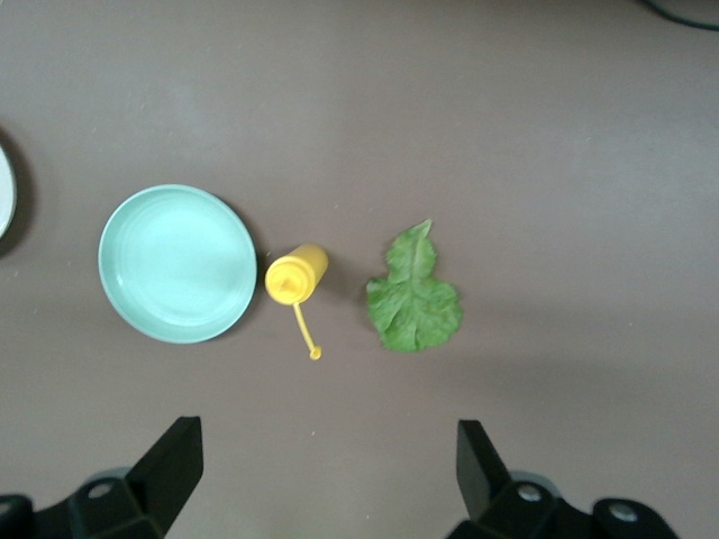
Next: point (294, 373) or point (503, 24), which is closer to the camera?
point (503, 24)
What distance separates point (595, 422) from the camera in m?
0.588
Based on this photo, what's the distance between point (294, 373) and point (503, 24) in m?
0.504
Straight-line distance, point (558, 210) to point (570, 331) in m?
0.160
Measure the straight-line distance from point (440, 391) to point (434, 286). (Unit: m)
0.148
Point (558, 210) — depth in m?
0.539
Let me know whether point (434, 286) is farther from the camera than 1.3 m. True or false?
False
I want to know how far point (570, 331) is from the camera. (Unit: m)
0.566
